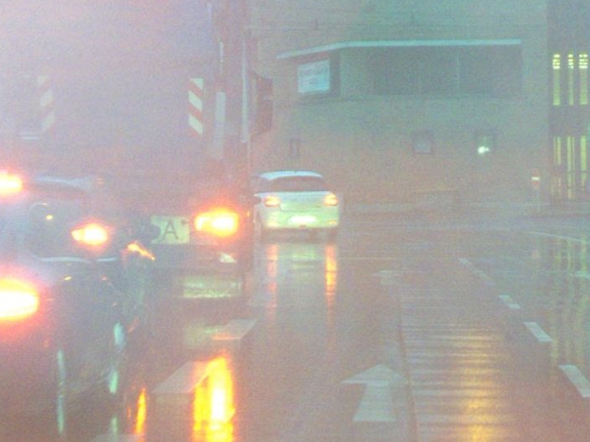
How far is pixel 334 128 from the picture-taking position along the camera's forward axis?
29688mm

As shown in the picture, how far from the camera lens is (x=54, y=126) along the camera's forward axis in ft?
97.6

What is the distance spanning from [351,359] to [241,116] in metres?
2.76

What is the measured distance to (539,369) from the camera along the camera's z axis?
70.8 ft

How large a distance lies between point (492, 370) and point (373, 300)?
840 centimetres

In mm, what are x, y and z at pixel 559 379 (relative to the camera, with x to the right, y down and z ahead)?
(1996, 1185, 21540)

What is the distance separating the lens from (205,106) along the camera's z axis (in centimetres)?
2962

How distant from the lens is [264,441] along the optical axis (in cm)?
2953

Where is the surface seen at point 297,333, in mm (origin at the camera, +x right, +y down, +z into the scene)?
(29, 1146, 29560)

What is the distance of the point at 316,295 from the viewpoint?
29.6 metres

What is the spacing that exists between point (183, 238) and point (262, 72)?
6.21ft

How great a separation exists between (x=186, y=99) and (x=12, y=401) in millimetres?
15574

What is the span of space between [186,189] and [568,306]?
333 inches

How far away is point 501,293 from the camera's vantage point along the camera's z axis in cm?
2155

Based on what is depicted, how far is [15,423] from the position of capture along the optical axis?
14.3 metres

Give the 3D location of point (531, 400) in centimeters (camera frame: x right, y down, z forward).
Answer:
(177, 134, 2145)

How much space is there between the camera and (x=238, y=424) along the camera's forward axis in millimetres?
29168
